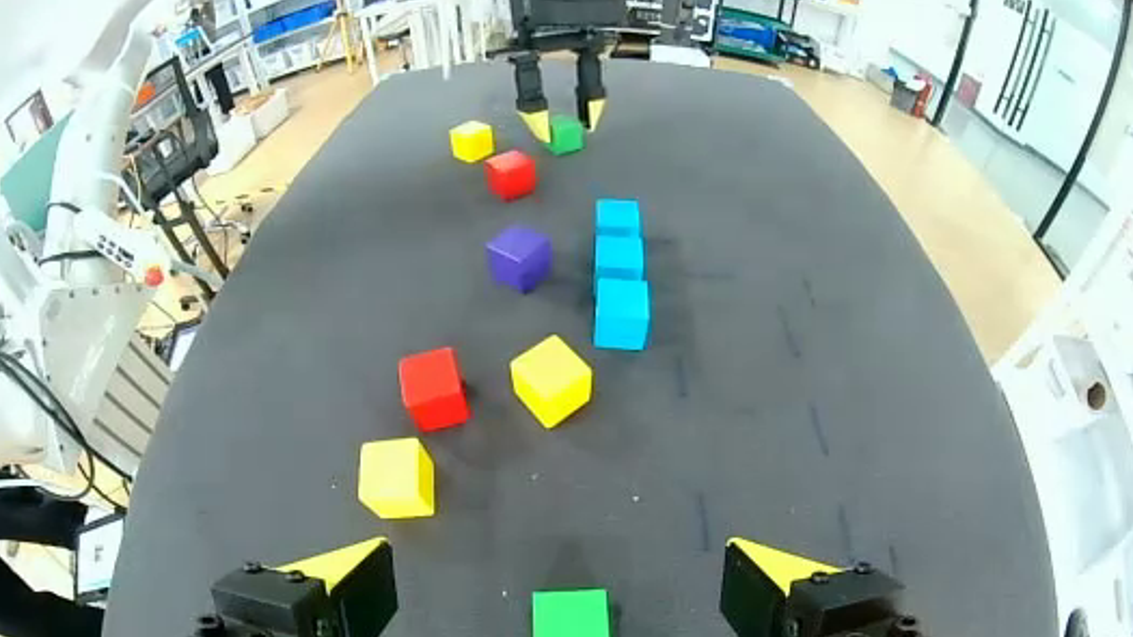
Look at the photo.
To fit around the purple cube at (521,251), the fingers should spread 44 mm.
